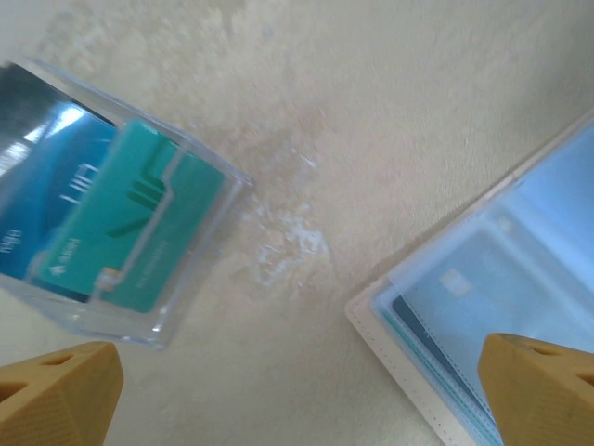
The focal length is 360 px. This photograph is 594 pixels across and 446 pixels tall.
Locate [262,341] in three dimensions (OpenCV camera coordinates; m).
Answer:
(-0.016, 0.060, 0.181)

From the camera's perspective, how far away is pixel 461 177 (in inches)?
6.95

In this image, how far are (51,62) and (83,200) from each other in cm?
18.7

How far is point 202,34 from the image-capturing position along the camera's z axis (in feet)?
0.809

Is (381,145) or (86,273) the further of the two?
(381,145)

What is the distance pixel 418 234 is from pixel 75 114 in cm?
17.6

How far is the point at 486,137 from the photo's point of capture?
17.9 centimetres

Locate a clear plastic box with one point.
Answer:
(200, 200)

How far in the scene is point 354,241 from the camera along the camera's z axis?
7.18 inches

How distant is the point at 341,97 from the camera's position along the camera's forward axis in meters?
0.206

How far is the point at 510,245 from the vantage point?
15.8 centimetres

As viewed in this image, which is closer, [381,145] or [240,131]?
[381,145]

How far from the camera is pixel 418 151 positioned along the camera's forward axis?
18.6cm

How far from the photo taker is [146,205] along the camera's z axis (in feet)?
0.591

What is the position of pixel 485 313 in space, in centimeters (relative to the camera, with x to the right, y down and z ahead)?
(8.2, 3.9, 15.3)

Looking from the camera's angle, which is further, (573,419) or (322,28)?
(322,28)

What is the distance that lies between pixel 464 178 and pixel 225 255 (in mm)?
129

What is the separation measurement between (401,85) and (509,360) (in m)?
0.158
